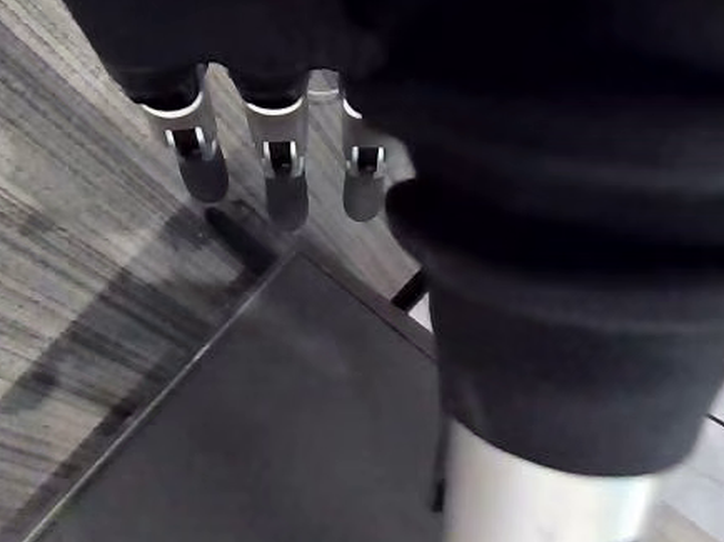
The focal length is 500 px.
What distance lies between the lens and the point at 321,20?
0.257 feet

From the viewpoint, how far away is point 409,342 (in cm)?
36.4

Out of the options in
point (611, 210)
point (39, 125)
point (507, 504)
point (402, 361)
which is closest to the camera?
point (611, 210)

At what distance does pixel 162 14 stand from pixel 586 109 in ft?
0.22

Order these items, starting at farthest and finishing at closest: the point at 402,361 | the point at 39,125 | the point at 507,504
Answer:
1. the point at 39,125
2. the point at 402,361
3. the point at 507,504

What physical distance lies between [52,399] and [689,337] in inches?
32.08

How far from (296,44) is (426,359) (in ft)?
0.95

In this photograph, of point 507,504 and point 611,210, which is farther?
point 507,504

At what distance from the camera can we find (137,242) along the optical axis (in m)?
0.67

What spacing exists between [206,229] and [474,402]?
26.74 inches

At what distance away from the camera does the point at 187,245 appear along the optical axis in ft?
2.33

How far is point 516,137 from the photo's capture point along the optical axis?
61 millimetres

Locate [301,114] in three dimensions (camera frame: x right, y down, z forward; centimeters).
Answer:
(-1.8, -4.5, 14.8)

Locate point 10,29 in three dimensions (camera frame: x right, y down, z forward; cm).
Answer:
(-34.2, -23.5, 49.2)

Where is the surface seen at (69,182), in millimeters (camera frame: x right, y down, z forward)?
(-340, -102, 585)

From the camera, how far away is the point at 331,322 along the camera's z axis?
40.9 centimetres

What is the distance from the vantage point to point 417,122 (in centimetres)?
7.2

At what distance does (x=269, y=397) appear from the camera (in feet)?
1.32

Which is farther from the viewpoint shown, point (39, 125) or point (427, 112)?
point (39, 125)

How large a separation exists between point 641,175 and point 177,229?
692 millimetres

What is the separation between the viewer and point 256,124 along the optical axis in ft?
0.50
